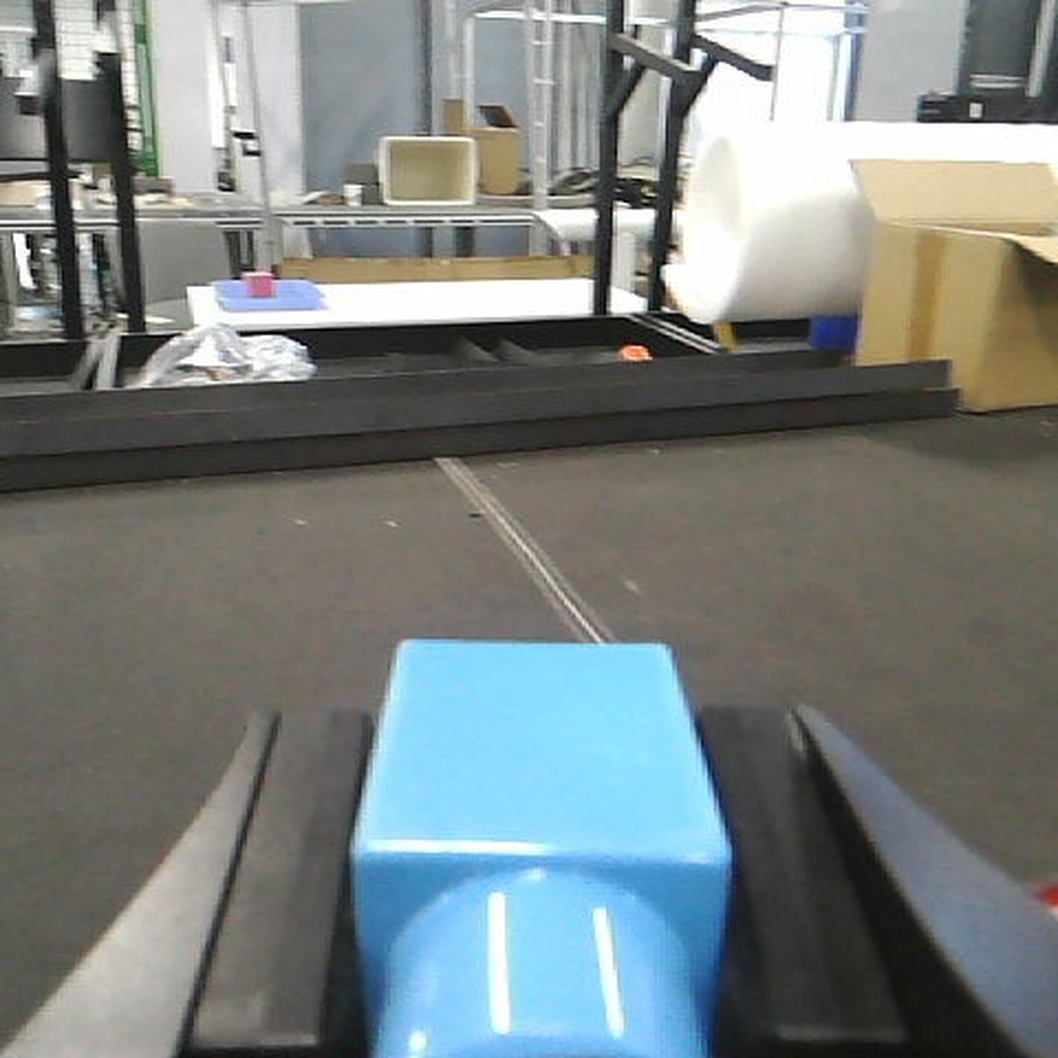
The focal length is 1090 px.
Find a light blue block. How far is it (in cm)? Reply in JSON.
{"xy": [543, 772], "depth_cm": 9.4}
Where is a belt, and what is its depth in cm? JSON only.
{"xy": [89, 616], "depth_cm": 87.2}
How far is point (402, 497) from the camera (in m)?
1.14
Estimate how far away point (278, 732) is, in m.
0.11
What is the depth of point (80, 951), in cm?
52.9
